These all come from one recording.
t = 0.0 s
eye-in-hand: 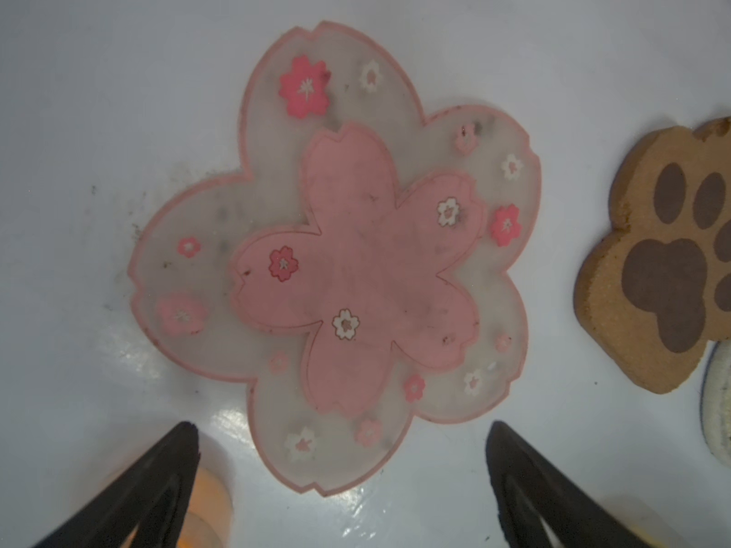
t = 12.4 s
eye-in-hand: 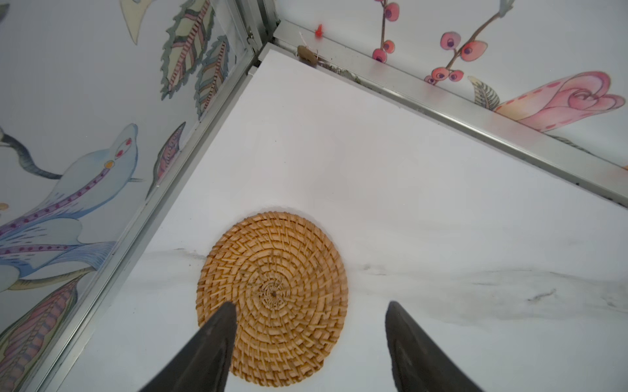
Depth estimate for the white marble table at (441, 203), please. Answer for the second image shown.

Around 17 centimetres.

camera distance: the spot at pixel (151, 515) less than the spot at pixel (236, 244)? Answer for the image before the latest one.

Yes.

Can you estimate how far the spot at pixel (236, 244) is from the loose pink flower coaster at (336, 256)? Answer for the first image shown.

Around 3 centimetres.

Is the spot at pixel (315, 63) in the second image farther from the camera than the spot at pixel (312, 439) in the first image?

Yes.

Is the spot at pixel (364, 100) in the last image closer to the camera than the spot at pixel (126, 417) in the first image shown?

No.

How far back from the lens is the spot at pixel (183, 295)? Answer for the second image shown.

Around 16 centimetres.

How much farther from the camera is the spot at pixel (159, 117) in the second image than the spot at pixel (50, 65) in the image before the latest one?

13 centimetres.

